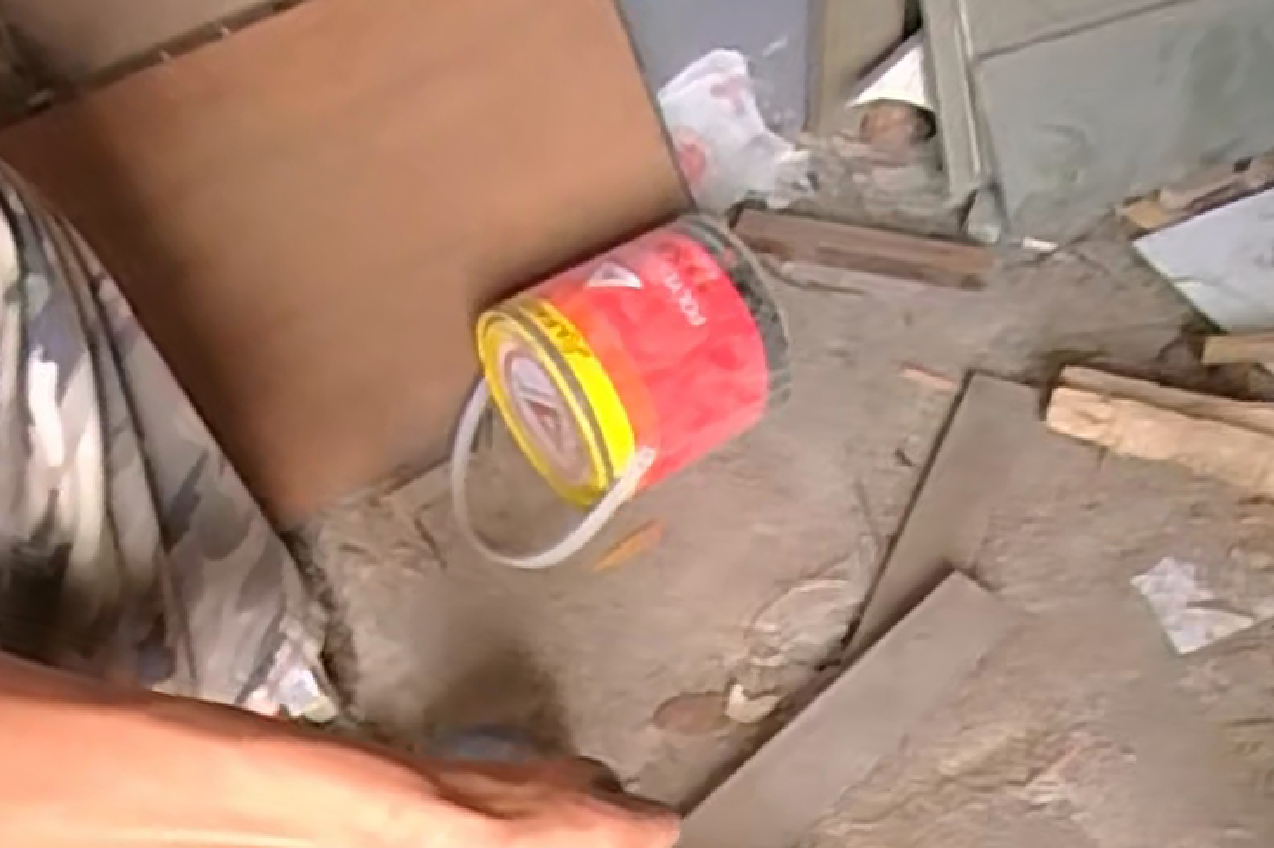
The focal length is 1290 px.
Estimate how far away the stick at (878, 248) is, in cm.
104.6
